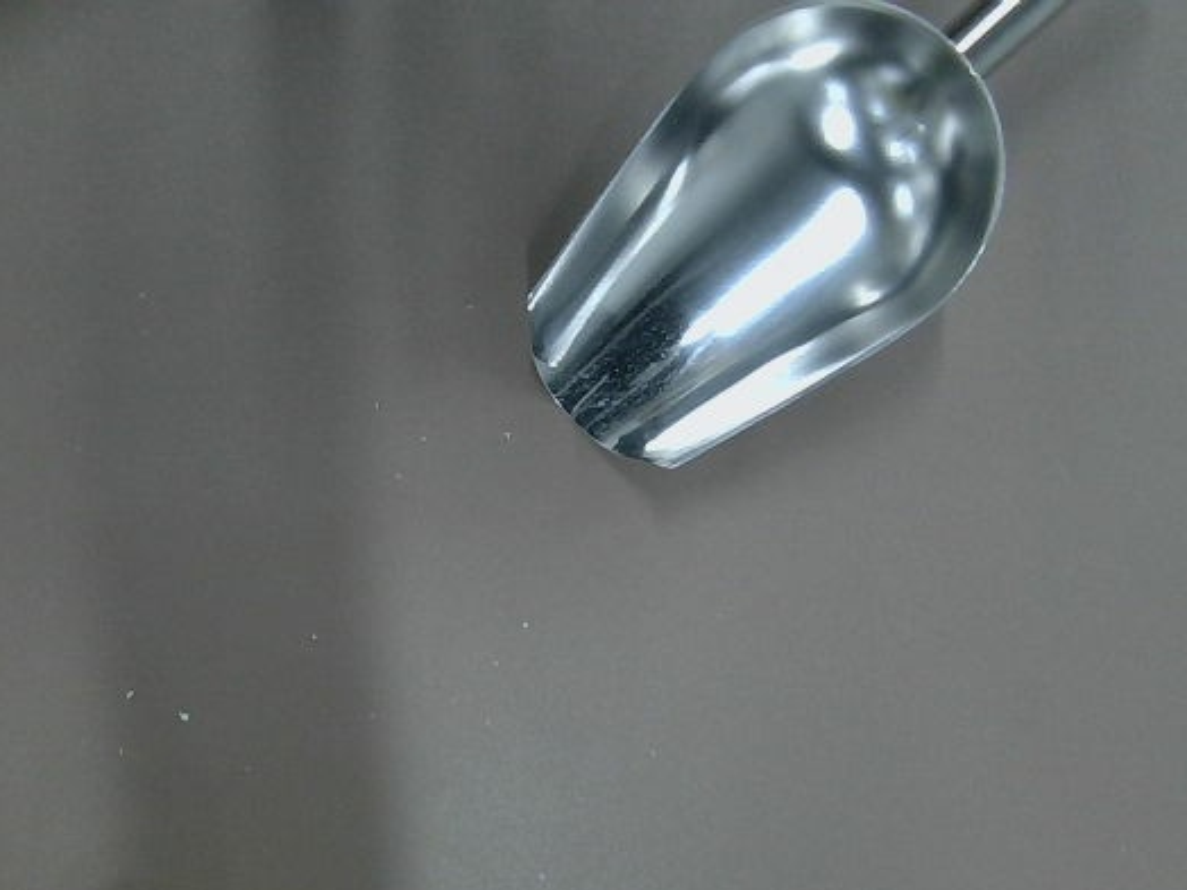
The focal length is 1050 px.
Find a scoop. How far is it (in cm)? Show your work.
Location: (784, 218)
Edge pixels: (689, 82), (925, 318)
Apparent size = sqrt((925 - 689)^2 + (318 - 82)^2) = 334 px
Physical size: about 9.6 cm
Depth = focal length * physical size / apparent size = 1050 * 9.6 / 334 = 30.2 cm
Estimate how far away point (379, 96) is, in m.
0.332
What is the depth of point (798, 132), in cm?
31.0
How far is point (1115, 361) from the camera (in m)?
0.339
